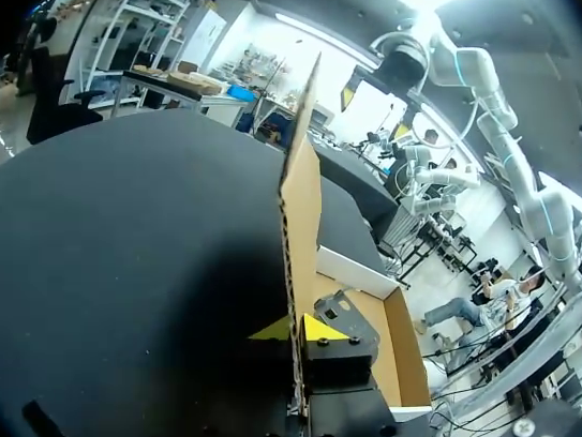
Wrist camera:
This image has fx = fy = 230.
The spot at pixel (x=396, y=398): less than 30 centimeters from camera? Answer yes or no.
yes
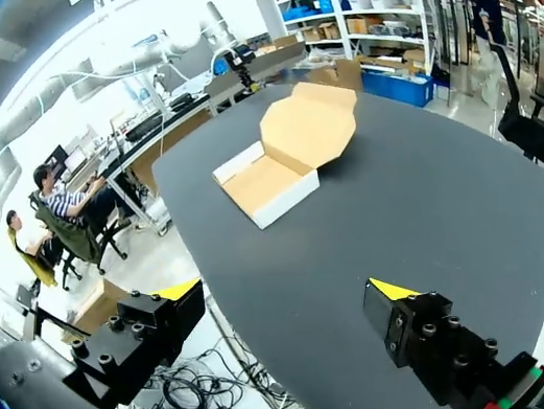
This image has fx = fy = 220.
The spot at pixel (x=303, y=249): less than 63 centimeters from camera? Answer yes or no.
yes
